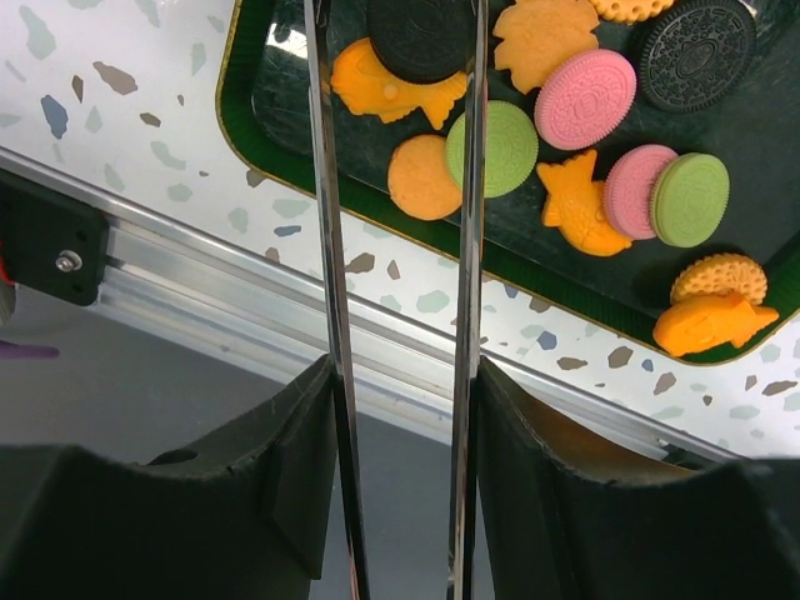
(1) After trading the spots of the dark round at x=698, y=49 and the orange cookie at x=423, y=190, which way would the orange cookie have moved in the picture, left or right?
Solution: Right.
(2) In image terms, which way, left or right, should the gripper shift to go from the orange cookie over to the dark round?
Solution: Right.
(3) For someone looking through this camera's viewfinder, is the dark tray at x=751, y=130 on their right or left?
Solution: Right.
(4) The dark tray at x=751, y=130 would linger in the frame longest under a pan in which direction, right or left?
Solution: Right.
